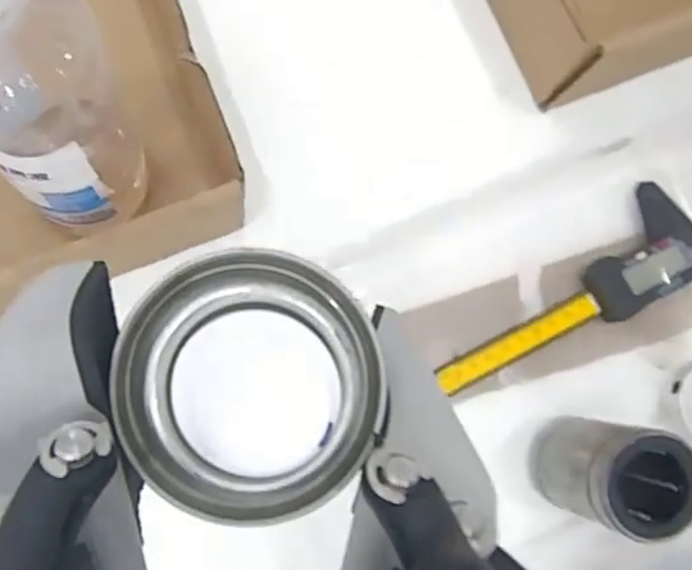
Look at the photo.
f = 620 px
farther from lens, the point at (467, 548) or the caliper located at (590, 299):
the caliper located at (590, 299)
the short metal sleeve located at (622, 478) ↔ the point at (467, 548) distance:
0.254 m
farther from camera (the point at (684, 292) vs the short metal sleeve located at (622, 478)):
the point at (684, 292)
